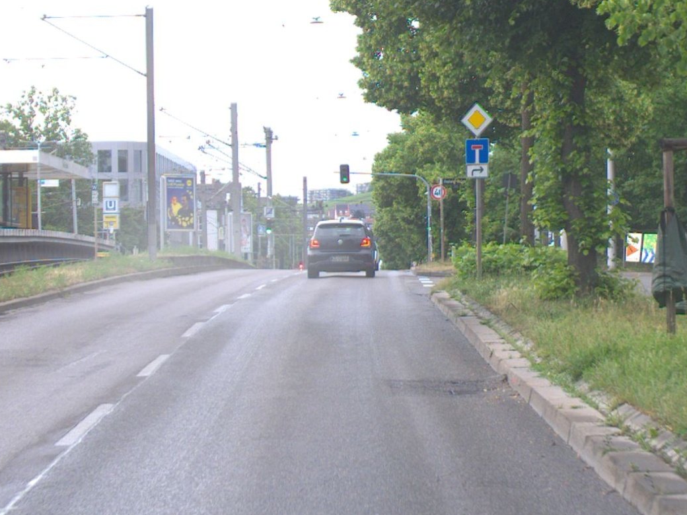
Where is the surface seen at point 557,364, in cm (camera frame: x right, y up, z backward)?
(189, -93, -2002)

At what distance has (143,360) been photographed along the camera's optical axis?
22342mm

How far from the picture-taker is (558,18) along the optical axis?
2868cm

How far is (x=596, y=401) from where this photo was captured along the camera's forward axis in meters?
16.2

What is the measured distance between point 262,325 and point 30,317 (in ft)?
12.3

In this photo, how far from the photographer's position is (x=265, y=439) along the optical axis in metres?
14.8

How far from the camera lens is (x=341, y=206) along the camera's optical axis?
55107 millimetres

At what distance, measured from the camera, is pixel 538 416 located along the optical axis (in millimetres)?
16970

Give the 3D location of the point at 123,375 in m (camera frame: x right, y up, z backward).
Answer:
(-1.98, -1.05, -20.38)

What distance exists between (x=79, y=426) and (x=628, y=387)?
3864mm

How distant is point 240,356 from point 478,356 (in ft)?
7.91

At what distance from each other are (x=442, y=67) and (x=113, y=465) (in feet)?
156

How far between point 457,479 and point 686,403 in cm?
217

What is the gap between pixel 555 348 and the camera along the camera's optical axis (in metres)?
21.2

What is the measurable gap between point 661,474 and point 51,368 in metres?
10.5

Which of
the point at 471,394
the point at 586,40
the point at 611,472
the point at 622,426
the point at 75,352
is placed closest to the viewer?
the point at 611,472

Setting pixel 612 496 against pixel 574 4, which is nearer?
pixel 612 496

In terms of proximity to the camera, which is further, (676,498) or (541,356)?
(541,356)

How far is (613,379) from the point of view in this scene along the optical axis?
16568mm

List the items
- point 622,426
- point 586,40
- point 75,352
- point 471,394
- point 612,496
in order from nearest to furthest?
point 612,496 < point 622,426 < point 471,394 < point 75,352 < point 586,40

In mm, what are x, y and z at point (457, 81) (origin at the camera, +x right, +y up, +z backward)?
(3003, 4599, -59572)

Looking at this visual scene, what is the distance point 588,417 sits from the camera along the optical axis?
1516cm
